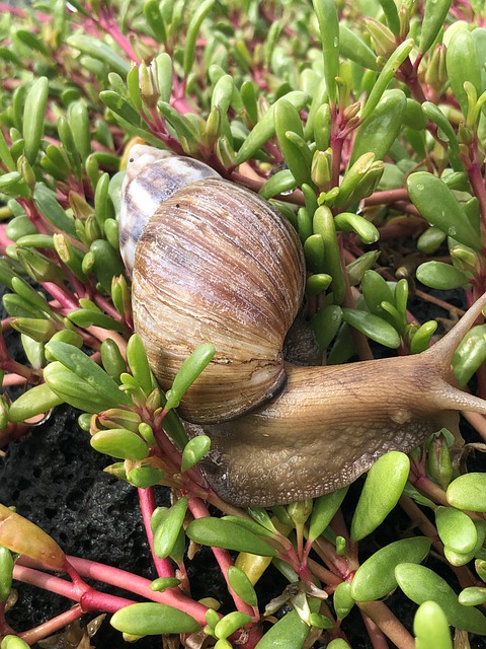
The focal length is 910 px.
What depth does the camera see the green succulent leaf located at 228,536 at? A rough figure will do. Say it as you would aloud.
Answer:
eight inches
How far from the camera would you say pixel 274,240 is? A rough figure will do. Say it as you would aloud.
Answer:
nine inches
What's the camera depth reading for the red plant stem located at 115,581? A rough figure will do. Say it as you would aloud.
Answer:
nine inches
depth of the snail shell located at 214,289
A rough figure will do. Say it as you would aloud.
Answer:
nine inches
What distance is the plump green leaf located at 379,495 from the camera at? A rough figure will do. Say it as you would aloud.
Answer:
eight inches
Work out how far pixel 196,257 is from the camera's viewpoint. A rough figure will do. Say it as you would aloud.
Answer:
nine inches
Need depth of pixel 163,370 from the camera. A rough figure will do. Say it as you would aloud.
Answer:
nine inches
